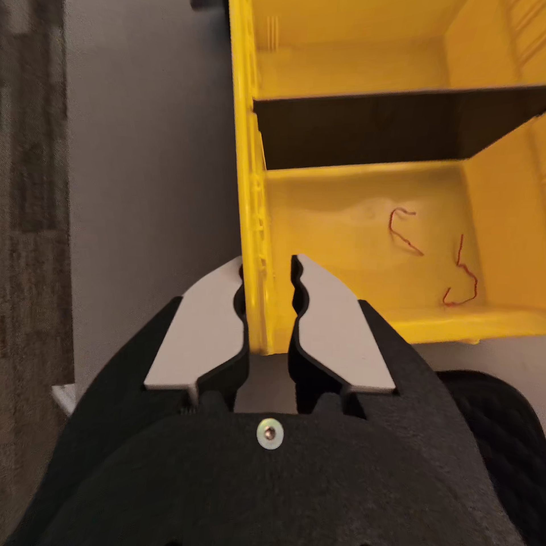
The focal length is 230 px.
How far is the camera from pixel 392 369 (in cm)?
6.7

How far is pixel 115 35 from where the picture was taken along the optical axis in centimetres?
23.5

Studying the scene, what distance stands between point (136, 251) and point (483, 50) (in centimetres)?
33.9

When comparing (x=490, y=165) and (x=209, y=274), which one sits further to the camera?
(x=490, y=165)

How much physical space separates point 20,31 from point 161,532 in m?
1.991

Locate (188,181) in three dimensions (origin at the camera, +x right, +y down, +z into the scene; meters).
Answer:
(-0.080, -0.087, 0.216)

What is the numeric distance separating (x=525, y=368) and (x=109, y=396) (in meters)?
0.293

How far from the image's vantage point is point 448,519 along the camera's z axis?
0.039 m

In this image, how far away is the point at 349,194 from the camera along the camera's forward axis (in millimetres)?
213

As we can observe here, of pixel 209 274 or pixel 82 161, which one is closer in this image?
pixel 209 274

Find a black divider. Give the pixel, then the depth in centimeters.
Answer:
[384,130], 16.2 centimeters

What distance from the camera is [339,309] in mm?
89

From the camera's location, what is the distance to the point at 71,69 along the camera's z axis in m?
0.231

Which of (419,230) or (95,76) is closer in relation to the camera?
(419,230)

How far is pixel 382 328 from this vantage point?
81 millimetres

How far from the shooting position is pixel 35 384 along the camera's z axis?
904mm

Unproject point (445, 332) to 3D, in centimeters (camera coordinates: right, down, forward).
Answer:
(11.2, 3.8, 14.8)

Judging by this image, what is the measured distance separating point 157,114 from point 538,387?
0.421 meters
